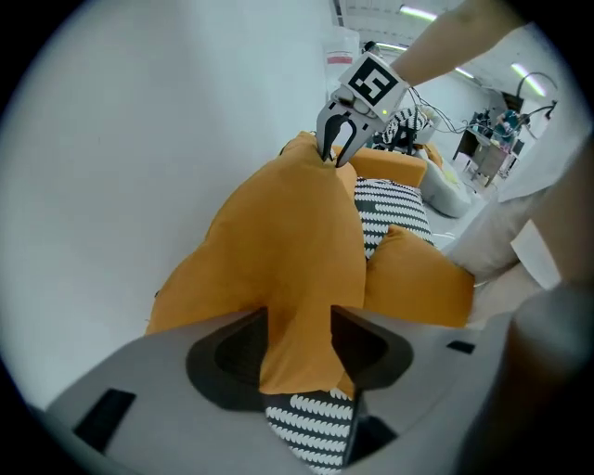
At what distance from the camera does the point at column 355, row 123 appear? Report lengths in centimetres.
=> Approximately 18.5 centimetres.
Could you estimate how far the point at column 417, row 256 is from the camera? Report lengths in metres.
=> Looks like 0.329 metres.
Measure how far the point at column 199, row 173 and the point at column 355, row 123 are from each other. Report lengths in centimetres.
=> approx 26.4 centimetres
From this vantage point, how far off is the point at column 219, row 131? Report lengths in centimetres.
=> About 18.5 centimetres from the camera.
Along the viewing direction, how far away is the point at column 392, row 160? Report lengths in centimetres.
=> Depth: 63.7 centimetres.
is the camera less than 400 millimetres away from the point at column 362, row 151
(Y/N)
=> N
